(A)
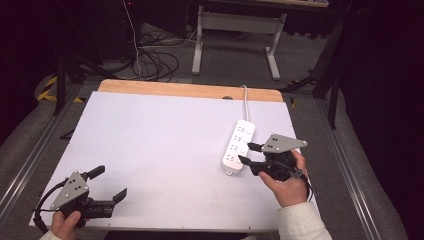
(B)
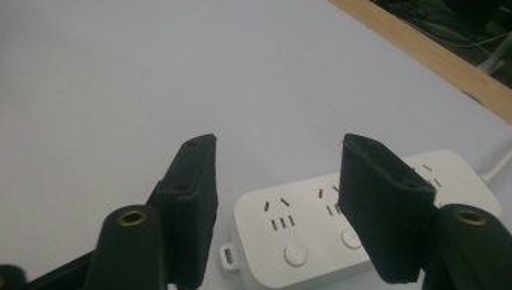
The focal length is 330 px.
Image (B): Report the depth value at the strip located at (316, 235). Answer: Around 22.1 cm.
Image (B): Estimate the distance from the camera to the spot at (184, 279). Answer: Around 7.5 cm.
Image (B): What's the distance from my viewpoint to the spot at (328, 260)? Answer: Around 21.2 cm.
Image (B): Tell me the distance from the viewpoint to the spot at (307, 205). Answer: Around 23.4 cm.
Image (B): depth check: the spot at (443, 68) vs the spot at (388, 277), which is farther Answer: The spot at (443, 68).
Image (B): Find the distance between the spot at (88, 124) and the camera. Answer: Around 28.5 cm.
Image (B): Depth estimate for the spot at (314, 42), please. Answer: Around 41.2 cm.
